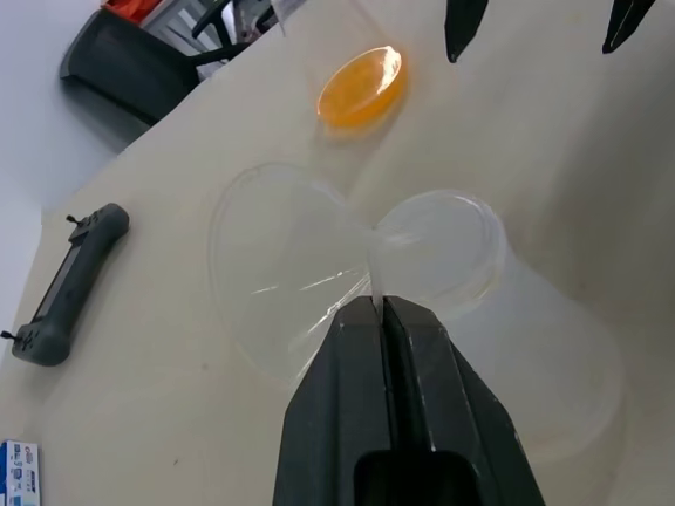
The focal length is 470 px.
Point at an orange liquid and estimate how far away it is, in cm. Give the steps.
Position in the image: (366, 87)
Edges: (329, 124), (400, 53)
Size in the image = √((400 - 329)² + (124 - 53)²) = 100 px
True size ≈ 9.8 cm
Distance from the camera = focal length × true size / size in the image = 470 × 9.8 / 100 = 46.1 cm
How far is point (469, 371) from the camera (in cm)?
6.9
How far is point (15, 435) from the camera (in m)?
0.535
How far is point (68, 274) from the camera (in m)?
0.594
